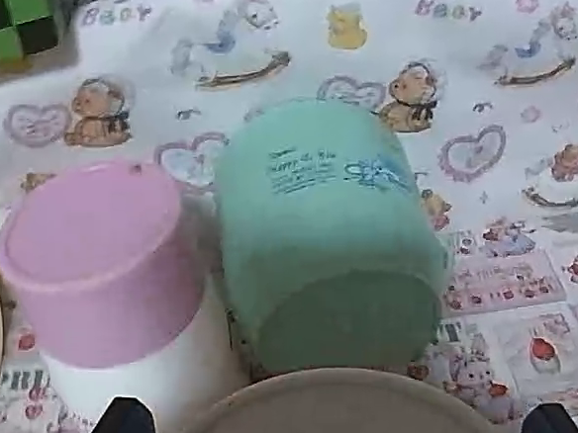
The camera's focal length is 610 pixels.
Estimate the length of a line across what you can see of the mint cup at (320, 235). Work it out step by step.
Physical size ≈ 7.8 cm
Edge pixels: (222, 246), (429, 223)
Size in pixels = sqrt((429 - 222)^2 + (246 - 223)^2) = 208 px
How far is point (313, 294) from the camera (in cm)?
20.8
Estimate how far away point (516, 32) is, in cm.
24.3
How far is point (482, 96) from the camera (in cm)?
26.9
